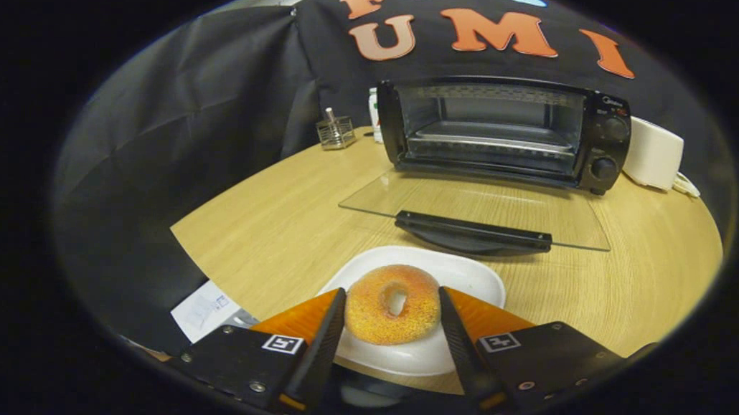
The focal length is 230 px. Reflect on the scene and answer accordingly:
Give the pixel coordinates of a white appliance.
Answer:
(652,153)

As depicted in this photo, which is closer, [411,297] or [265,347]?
[265,347]

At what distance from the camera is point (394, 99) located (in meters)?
0.287

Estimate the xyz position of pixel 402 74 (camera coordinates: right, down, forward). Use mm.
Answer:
(109, -565, 732)

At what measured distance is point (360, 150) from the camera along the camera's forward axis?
0.556 metres

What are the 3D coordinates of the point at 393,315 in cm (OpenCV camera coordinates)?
(1.2, 7.1, 12.1)

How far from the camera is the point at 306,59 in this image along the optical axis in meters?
0.827

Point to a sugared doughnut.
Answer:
[392, 304]

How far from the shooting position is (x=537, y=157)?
23.8cm

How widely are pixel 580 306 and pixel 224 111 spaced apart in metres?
1.045

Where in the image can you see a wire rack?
[487, 139]

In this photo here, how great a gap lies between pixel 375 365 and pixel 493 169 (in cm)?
29.2

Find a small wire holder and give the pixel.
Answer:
(335,132)

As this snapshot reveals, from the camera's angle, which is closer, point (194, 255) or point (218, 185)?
point (194, 255)

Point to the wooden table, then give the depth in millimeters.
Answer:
[272,231], 315 millimeters

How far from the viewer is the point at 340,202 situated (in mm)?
339

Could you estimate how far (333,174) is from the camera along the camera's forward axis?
44.1cm

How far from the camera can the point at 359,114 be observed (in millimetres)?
960

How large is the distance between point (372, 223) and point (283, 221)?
0.140 m

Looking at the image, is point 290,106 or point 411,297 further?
point 290,106

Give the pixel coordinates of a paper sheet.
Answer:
[203,309]

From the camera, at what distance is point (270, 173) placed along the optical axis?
54.4 centimetres

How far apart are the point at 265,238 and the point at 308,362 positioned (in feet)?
0.859
